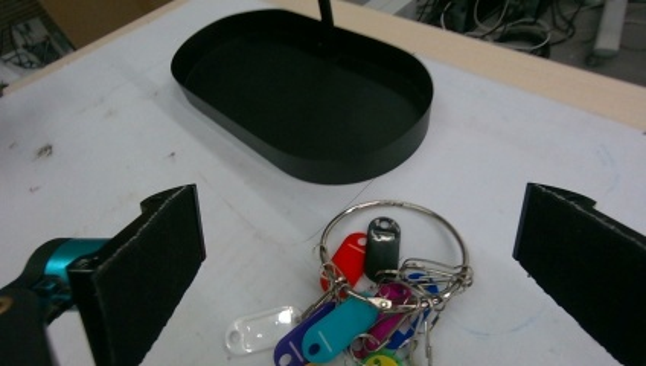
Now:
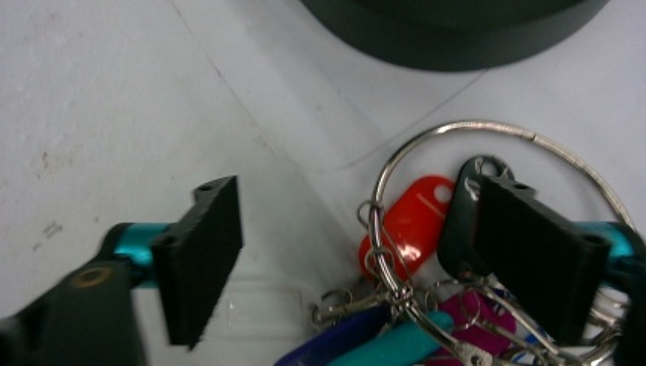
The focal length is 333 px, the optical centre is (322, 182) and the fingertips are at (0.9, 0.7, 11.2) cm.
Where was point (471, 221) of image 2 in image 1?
[379, 250]
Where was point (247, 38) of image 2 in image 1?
[245, 186]
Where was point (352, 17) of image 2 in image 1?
[298, 164]
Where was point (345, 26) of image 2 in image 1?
[297, 170]
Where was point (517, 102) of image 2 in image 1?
[392, 190]
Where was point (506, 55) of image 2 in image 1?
[382, 167]
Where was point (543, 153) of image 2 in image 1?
[411, 211]
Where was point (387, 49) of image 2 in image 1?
[320, 176]
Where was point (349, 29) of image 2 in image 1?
[299, 171]
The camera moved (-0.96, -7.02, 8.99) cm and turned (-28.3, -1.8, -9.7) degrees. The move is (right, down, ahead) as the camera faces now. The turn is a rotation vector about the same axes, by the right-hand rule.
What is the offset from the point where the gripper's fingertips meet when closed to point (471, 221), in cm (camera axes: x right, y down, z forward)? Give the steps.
Match in image 1: (379, 250)
Lens distortion: small
With the camera's turn undone = (379, 250) rotated by (28.3, 1.8, 9.7) degrees = (393, 92)
Parallax in y = 92 − 221 = -129 px
Pixels from centre = 92 − 182 = -90 px
Depth = (focal length × move down − pixels from centre × move ahead) / parallax = (333 × (-7.02) − (-90) × 8.99) / (-129) = (-2337.66 − (-809.1)) / (-129) = -1528.56 / (-129) = 11.8 cm
Right of the camera = (x − centre x) × depth / focal length = (471 − 322) × 11.8 / 333 = 5.3 cm
Down from the camera = (y − centre y) × depth / focal length = (221 − 182) × 11.8 / 333 = 1.4 cm
From the fingertips = (right, down, depth) − fingertips = (5.3, 1.4, 11.8) − (0.9, 0.7, 11.2) = (4.4, 0.7, 0.6) cm
Would closing now pinch that exact spot? maybe
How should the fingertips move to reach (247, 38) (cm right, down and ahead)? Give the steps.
Match in image 1: (245, 186)
Lens distortion: small
With the camera's turn undone = (245, 186) rotated by (28.3, 1.8, 9.7) degrees = (262, -6)
Parallax in y = -6 − 38 = -44 px
Pixels from centre = -6 − 182 = -188 px
Depth = (focal length × move down − pixels from centre × move ahead) / parallax = (333 × (-7.02) − (-188) × 8.99) / (-44) = (-2337.66 − (-1690.12)) / (-44) = -647.54 / (-44) = 14.7 cm
Right of the camera = (x − centre x) × depth / focal length = (247 − 322) × 14.7 / 333 = -3.3 cm
Down from the camera = (y − centre y) × depth / focal length = (38 − 182) × 14.7 / 333 = -6.4 cm
From the fingertips = (right, down, depth) − fingertips = (-3.3, -6.4, 14.7) − (0.9, 0.7, 11.2) = (-4.2, -7.1, 3.5) cm
Would closing now pinch that exact spot? no
